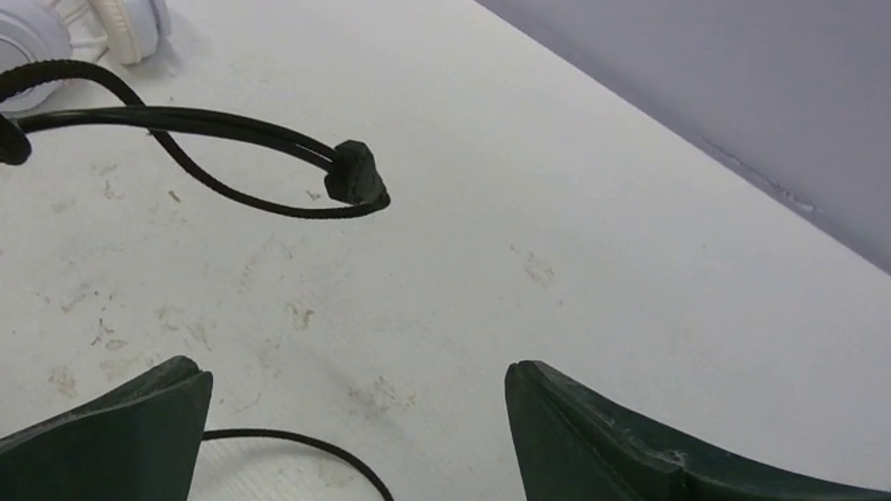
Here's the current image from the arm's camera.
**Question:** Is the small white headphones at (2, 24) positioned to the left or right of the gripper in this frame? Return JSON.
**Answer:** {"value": "left"}

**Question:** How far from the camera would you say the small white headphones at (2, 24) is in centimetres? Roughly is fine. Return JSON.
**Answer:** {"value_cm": 36}

